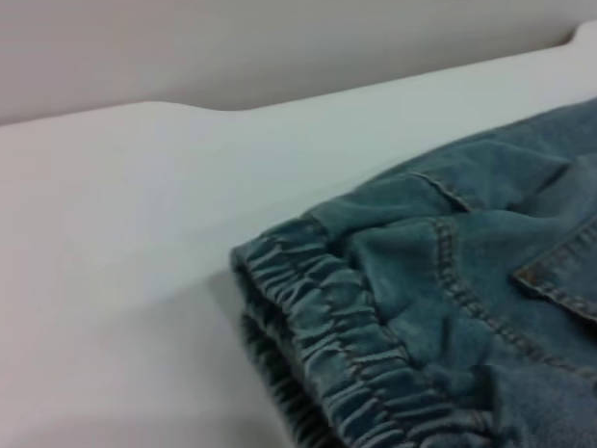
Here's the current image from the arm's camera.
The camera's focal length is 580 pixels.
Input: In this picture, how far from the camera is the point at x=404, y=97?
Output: 15.8 inches
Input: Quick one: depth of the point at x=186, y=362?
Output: 9.4 inches
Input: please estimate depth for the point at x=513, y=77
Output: 17.4 inches
